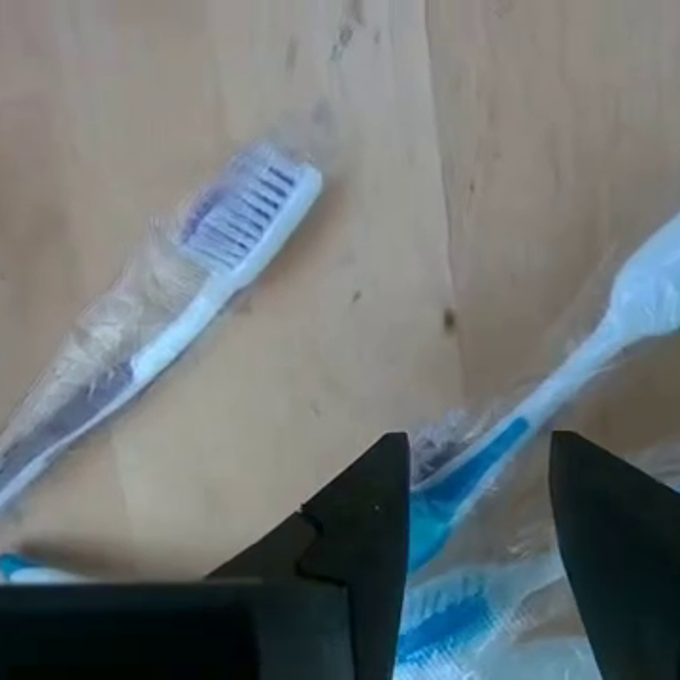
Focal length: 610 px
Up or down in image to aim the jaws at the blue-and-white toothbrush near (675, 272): up
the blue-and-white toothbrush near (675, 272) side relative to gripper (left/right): right
